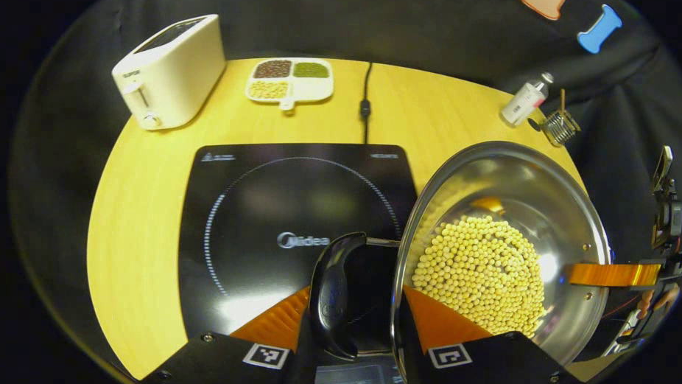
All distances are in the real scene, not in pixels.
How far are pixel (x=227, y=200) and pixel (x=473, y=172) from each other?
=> 25.3 centimeters
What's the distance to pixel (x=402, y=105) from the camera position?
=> 41.5 centimeters
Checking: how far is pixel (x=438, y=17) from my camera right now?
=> 33.1 centimeters
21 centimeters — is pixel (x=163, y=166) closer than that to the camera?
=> nope
